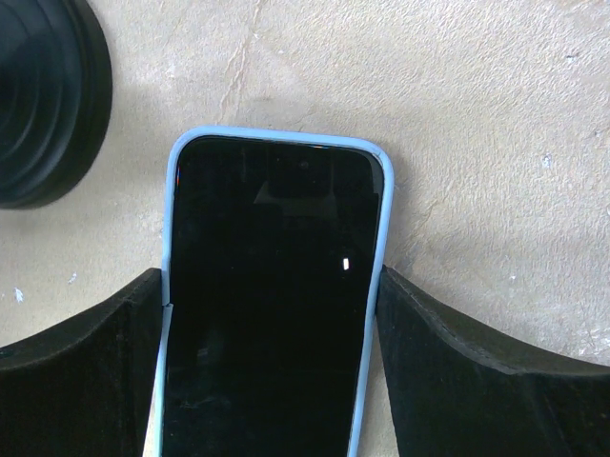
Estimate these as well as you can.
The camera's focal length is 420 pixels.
- Which is the more faraway one, the spot at (63, 385) or the spot at (427, 32)?
- the spot at (427, 32)
- What's the distance from my viewpoint to the spot at (574, 176)? No need to be exact. Write numbers in words.
- five inches
- depth from camera for the spot at (437, 148)
No need to be exact. Write numbers in words.
- six inches
- The spot at (305, 251) and the spot at (574, 176): distance? No need to be exact. Write numbers in words.
- four inches
- Q: distance between the spot at (63, 385) and the spot at (243, 398)? No need to be exact. Write numbers in words.
- three inches
- Estimate the distance from the camera to the spot at (243, 398). No need to be exact. Write numbers in words.
- six inches
